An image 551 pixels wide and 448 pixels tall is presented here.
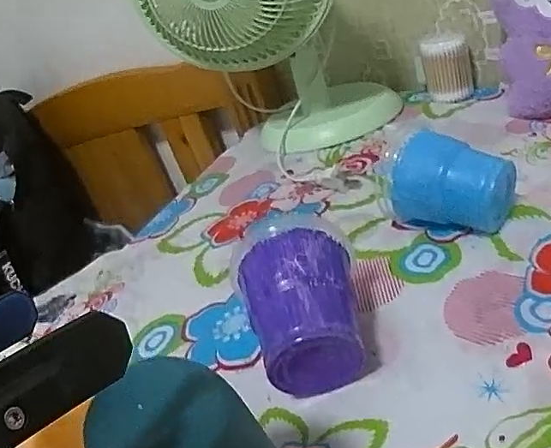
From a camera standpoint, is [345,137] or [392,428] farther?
[345,137]

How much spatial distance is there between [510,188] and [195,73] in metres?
0.561

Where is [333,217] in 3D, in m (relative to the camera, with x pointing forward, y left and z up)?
(0.440, -0.048, 0.006)

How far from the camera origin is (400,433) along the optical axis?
0.779 ft

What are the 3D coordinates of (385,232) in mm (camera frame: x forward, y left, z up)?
(394, -82, -6)

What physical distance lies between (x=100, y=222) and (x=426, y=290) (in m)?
0.958

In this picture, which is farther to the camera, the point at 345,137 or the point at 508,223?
the point at 345,137

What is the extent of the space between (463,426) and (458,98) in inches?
17.93

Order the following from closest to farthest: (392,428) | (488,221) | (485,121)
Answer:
(392,428)
(488,221)
(485,121)

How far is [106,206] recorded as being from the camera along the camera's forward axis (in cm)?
110.7

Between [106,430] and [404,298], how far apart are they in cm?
21.7

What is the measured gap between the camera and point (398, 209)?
0.370m

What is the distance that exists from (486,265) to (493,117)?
0.260 m

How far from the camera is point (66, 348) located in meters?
0.120

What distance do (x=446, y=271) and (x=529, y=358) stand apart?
0.095 meters

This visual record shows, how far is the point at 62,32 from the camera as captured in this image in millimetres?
926

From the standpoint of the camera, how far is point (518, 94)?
1.605 feet

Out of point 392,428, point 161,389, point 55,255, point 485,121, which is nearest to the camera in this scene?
point 161,389

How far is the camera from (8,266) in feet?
3.093

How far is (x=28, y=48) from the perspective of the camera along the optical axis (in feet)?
3.277

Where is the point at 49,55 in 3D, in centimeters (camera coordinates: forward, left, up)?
(97.6, 47.1, 36.2)

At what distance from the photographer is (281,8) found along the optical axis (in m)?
0.475

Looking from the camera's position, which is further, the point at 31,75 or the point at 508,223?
the point at 31,75
